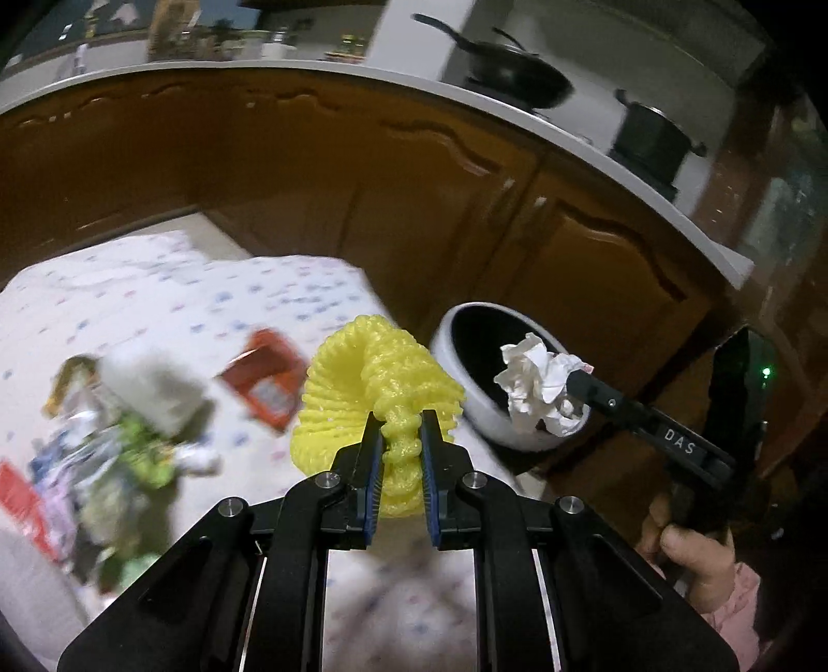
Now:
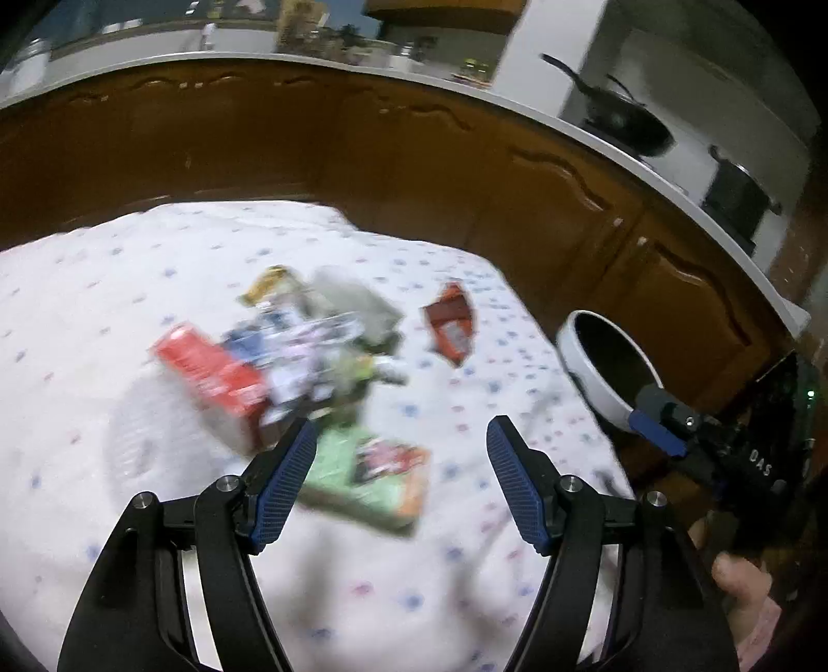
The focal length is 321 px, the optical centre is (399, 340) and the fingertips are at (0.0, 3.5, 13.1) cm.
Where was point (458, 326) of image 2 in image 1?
[272, 384]
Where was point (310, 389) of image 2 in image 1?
[85, 534]
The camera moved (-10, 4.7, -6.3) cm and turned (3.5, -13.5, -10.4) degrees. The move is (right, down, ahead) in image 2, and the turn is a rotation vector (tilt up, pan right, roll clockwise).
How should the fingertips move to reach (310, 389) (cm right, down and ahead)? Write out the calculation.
Same point in image 1: (85, 534)
Lens distortion: too large to triangulate
Estimated depth ≈ 15.7 cm
Right of the camera ≈ -4.5 cm
Down from the camera ≈ 2.5 cm
Offset = (right, down, depth) − fingertips = (-4.5, 2.5, 15.7) − (0.0, 3.5, 13.1) = (-4.5, -1.0, 2.6) cm
Between the fingers? no
